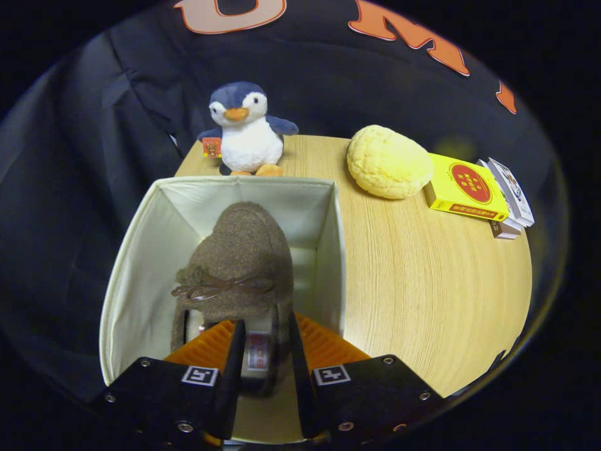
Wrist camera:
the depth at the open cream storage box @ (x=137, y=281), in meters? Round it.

I'd say 0.14 m.

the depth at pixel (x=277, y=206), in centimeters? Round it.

It's roughly 21 cm from the lens.

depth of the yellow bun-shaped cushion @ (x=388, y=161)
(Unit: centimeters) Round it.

The yellow bun-shaped cushion @ (x=388, y=161) sits about 30 cm away.

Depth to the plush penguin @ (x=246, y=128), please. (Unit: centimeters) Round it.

Its depth is about 31 cm.

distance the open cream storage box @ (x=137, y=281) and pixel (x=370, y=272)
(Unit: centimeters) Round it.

approx 32 cm

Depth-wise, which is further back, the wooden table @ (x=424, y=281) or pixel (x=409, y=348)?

The wooden table @ (x=424, y=281) lies farther out.

